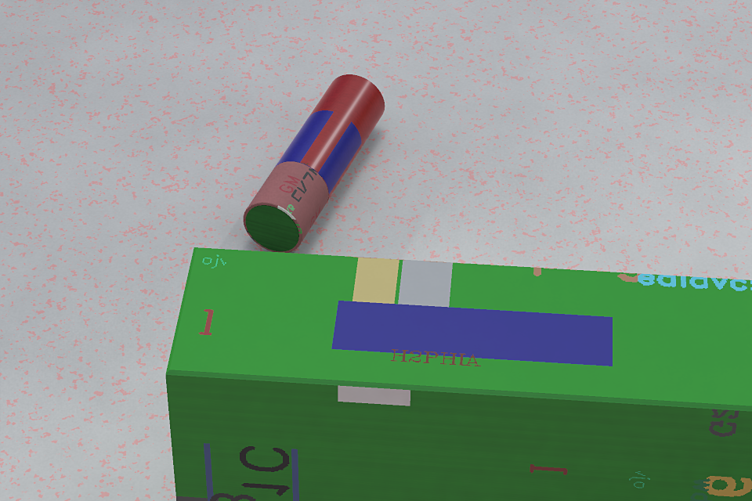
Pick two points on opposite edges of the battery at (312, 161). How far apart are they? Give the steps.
Real size ≈ 1.8 cm
Opposite edges: (289, 146), (340, 180)
Size in the image = √((340 − 289)² + (180 − 146)²) = 61 px
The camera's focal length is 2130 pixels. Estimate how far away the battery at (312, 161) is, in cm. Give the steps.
Depth = focal length × real size ÷ size in the image = 2130 × 1.8 ÷ 61 = 62.9 cm
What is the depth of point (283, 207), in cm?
59.7
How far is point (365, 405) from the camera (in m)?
0.454
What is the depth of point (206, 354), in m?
0.456
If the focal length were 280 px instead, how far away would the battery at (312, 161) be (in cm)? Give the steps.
Depth = focal length × real size ÷ size in the image = 280 × 1.8 ÷ 61 = 8.3 cm
